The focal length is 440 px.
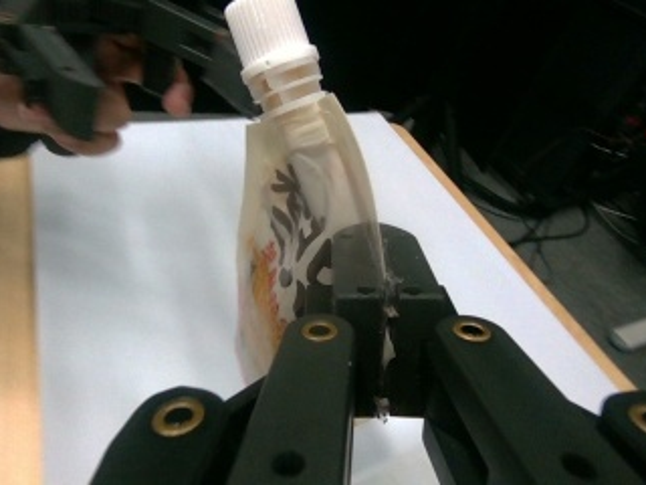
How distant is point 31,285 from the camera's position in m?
0.406

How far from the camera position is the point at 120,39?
0.241 m

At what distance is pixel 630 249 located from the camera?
173.0 centimetres

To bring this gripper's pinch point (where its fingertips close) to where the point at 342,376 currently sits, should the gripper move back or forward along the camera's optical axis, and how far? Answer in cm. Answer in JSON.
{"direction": "back", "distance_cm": 5.0}

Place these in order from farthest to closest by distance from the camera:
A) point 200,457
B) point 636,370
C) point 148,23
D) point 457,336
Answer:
point 636,370 → point 148,23 → point 457,336 → point 200,457

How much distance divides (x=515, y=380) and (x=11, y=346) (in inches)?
16.71

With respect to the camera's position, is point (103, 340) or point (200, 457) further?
point (103, 340)

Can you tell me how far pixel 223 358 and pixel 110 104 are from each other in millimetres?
220

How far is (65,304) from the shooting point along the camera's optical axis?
0.380 m

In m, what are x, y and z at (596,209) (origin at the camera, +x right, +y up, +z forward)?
(1.173, 0.143, 1.862)

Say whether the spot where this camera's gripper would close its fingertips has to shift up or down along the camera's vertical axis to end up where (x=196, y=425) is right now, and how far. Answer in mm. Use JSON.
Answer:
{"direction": "down", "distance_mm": 17}

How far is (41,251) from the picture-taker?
0.411m

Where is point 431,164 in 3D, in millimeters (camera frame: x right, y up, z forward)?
(167, 120, 676)

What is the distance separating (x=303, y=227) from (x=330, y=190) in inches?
0.61

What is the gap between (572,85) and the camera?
4.679ft

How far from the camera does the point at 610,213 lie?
185.6cm

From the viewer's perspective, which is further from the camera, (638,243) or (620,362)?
(638,243)

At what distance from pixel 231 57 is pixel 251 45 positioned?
118 millimetres

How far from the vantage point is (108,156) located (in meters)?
0.519

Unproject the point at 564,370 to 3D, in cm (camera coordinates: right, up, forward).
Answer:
(24.5, -13.0, 44.2)

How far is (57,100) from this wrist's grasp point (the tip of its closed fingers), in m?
0.124

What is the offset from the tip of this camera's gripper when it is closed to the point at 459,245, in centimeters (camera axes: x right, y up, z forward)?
(15.9, 0.3, 42.9)

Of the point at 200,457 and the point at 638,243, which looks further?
the point at 638,243

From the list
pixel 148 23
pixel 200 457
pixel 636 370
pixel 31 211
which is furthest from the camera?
pixel 636 370

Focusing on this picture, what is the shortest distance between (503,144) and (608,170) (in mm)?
462

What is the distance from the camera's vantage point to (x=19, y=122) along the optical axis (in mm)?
290

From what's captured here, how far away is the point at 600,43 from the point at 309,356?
165.5 cm
